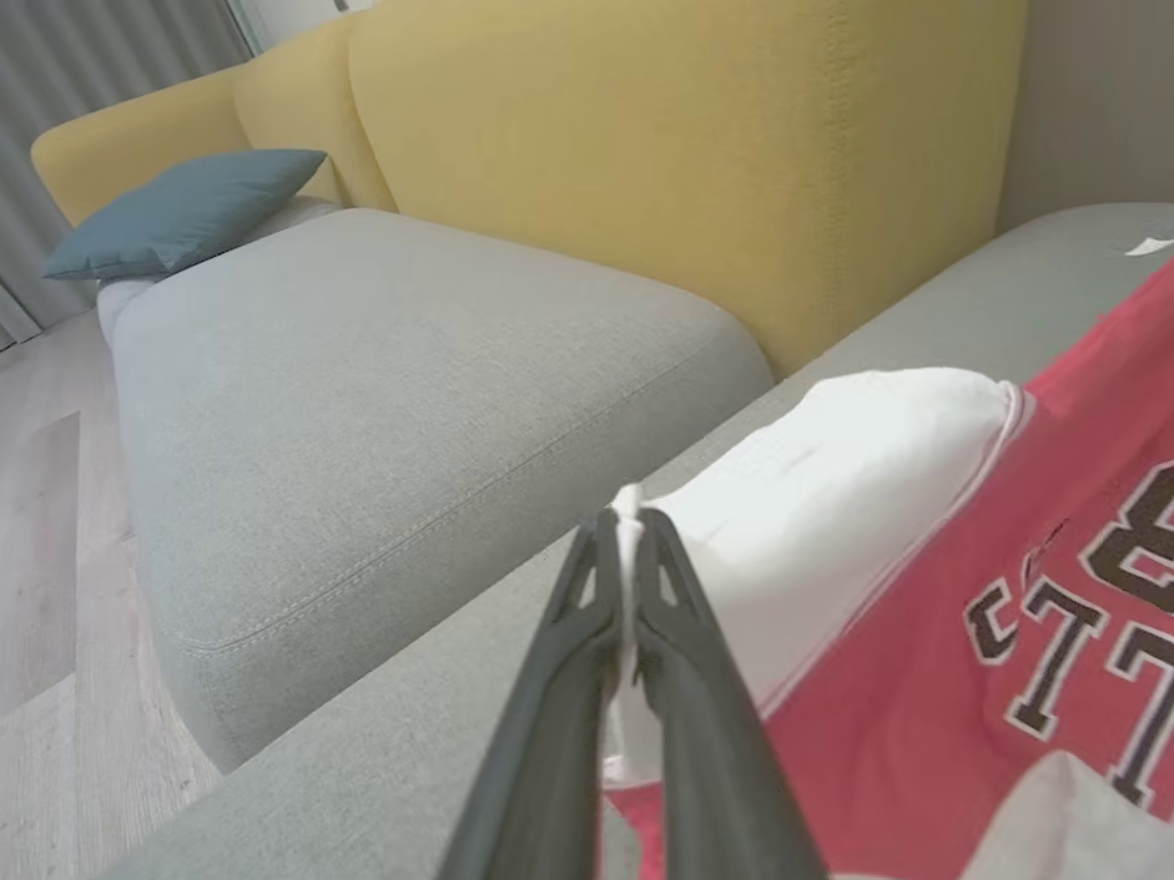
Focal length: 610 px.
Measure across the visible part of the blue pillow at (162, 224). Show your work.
Actual span ≈ 65.3 cm
Edge pixels: (45, 276), (324, 153)
Apparent span = √((324 - 45)² + (276 - 153)²) = 305 px
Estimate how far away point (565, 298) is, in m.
0.61
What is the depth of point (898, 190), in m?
0.52
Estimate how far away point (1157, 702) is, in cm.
18.5
